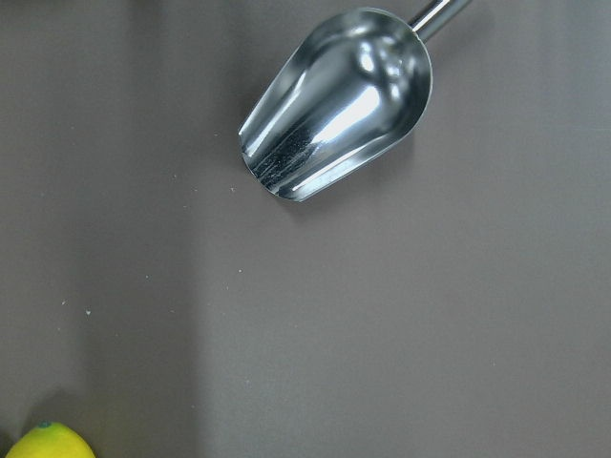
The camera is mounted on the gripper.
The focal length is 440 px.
1. So how far away from us is the metal scoop at (339, 99) in this picture? Roughly is fine.
317 mm
2. Tell me the distance between the camera and the spot at (451, 23). Roughly is fine.
344 mm
3. What's the as-the-crow-flies distance from the metal scoop at (339, 99) to the spot at (451, 23)? Roughly is fine.
115 mm
4. How far does the spot at (94, 346) lie from the point of view of this shot? Roughly is fine.
335 mm
5. Depth to the spot at (340, 137), please. Roughly is fine.
319 mm
6. How far is the spot at (340, 137) away from the spot at (186, 434)? Roughly is fine.
256 mm
